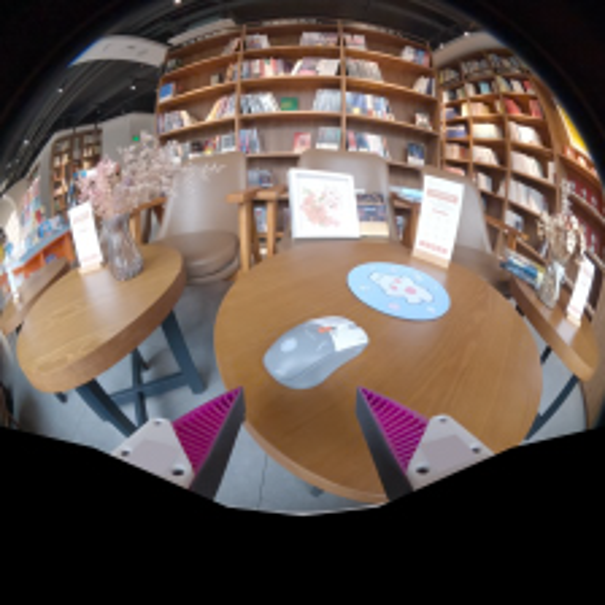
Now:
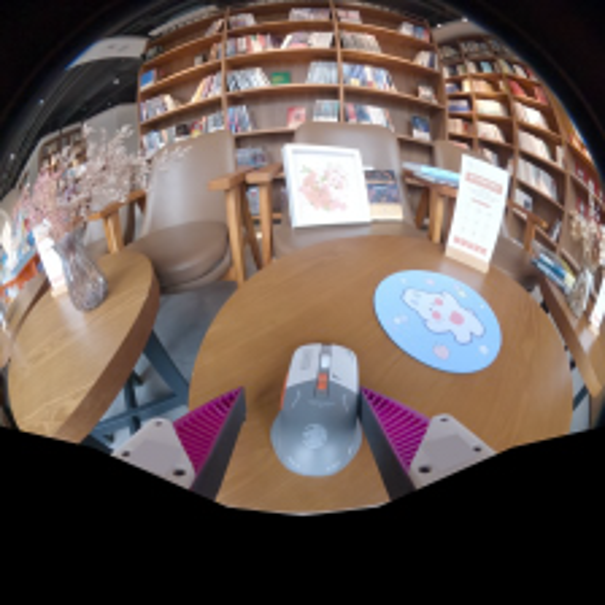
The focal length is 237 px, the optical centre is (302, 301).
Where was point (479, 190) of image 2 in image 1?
[438, 202]
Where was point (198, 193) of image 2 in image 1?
[213, 205]
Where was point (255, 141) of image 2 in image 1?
[263, 163]
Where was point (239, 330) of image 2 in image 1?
[251, 289]
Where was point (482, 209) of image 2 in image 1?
[441, 217]
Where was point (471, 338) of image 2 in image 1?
[420, 302]
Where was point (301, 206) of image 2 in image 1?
[301, 221]
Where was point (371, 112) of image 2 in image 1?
[369, 139]
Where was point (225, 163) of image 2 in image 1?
[238, 181]
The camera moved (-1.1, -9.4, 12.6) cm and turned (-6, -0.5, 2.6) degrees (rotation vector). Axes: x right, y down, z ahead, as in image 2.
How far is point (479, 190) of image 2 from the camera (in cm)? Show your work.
Match in image 1: (438, 202)
Lens distortion: too large to triangulate
Estimated depth ≈ 30.4 cm
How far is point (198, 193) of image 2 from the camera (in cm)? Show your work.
Match in image 1: (213, 205)
Lens distortion: too large to triangulate
Estimated depth ≈ 86.4 cm
